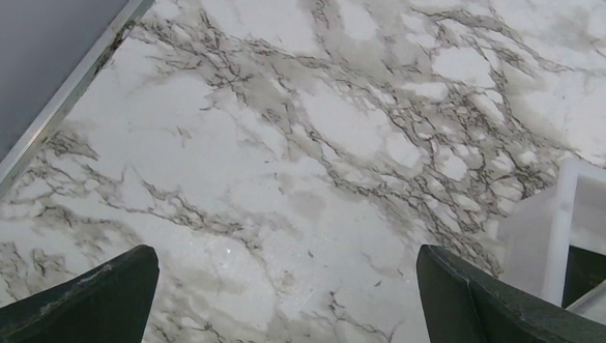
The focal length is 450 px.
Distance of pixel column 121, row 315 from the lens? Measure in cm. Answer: 11.8cm.
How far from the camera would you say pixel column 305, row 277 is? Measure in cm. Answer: 32.9cm.
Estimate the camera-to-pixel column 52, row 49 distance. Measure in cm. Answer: 36.8cm.
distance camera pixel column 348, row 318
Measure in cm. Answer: 32.2cm.
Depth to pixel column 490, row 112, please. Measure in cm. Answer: 39.0cm.
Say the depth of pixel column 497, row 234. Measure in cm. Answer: 35.4cm.
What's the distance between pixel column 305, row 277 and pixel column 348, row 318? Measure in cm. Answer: 4.4cm.
